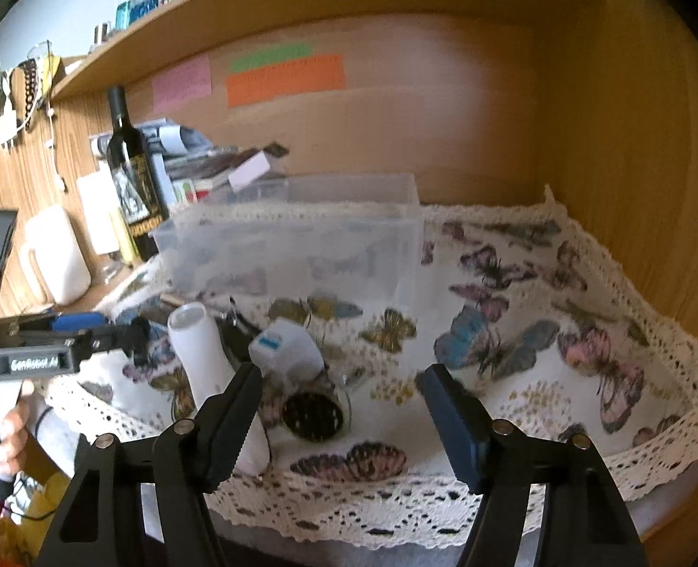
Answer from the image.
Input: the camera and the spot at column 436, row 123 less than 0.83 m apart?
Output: Yes.
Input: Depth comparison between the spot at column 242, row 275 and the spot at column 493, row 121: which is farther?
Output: spot at column 493, row 121
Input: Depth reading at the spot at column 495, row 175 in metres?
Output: 0.415
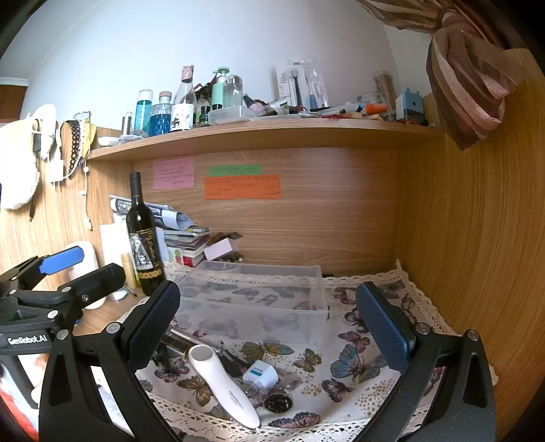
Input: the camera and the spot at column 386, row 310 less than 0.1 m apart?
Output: Yes.
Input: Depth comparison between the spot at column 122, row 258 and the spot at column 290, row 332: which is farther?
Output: spot at column 122, row 258
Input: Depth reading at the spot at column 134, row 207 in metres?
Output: 0.398
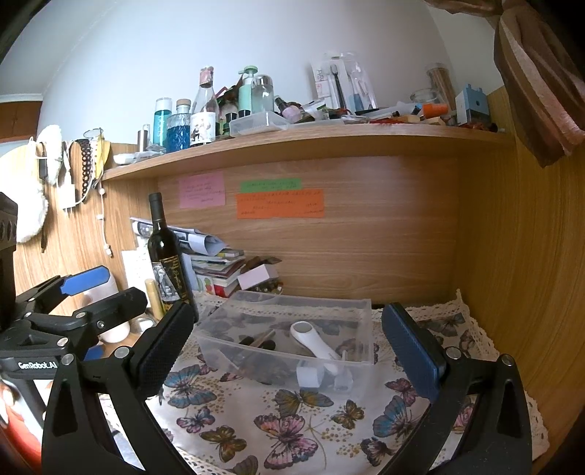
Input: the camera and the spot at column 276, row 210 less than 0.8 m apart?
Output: Yes.
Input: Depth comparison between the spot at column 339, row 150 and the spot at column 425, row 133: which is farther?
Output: spot at column 339, row 150
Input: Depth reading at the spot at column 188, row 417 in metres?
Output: 0.211
